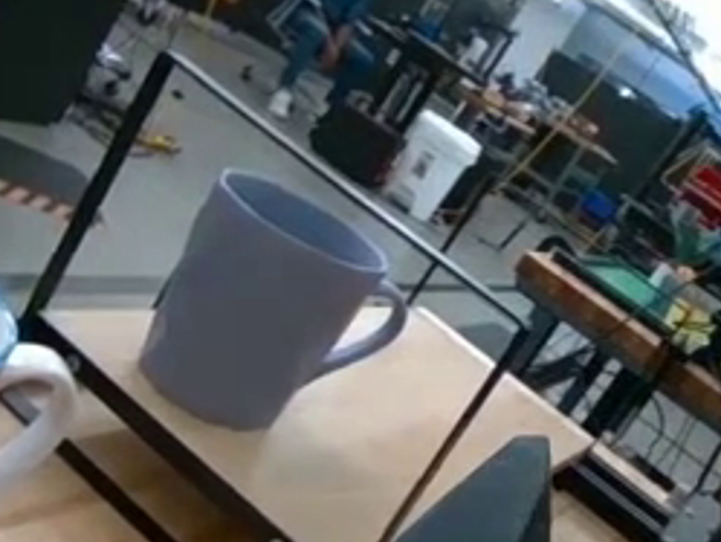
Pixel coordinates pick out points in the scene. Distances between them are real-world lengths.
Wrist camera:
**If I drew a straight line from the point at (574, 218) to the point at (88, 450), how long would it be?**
4.19 meters

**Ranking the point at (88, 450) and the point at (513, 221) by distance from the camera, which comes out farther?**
The point at (513, 221)

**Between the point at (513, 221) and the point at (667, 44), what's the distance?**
1.15 meters

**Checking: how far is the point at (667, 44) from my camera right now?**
4.45 meters

